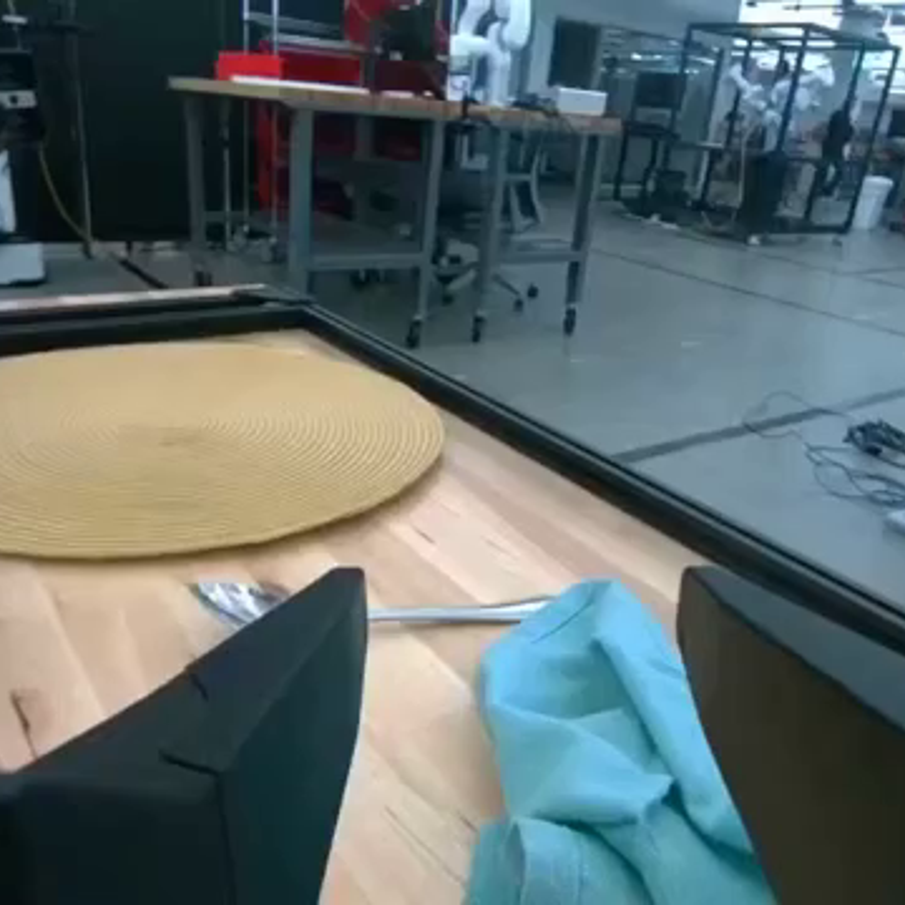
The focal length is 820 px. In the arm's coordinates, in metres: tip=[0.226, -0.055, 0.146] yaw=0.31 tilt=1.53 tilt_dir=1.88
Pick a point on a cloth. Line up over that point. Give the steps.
Cloth: at (622, 830)
Going straight down, the gripper lands: below the image
Gap right in the image ~ 0.045 m
Gap up in the image ~ 0.064 m
Image right, in the arm's axes = (cos(yaw), sin(yaw)) = (cos(0.31), sin(0.31)) = (0.952, 0.305)
Image up, in the arm's axes = (-sin(yaw), cos(yaw)) = (-0.305, 0.952)
Move = gap right * image right + gap up * image up = 0.045 * (0.952, 0.305) + 0.064 * (-0.305, 0.952) = (0.023, 0.075) m
Target = tip + move = (0.226, -0.055) + (0.023, 0.075) = (0.249, 0.020) m
Length of the move = sqrt(0.023**2 + 0.075**2) = 0.078 m
Lined up to begin with (within 0.02 m)? 0.078 >= 0.02, so no
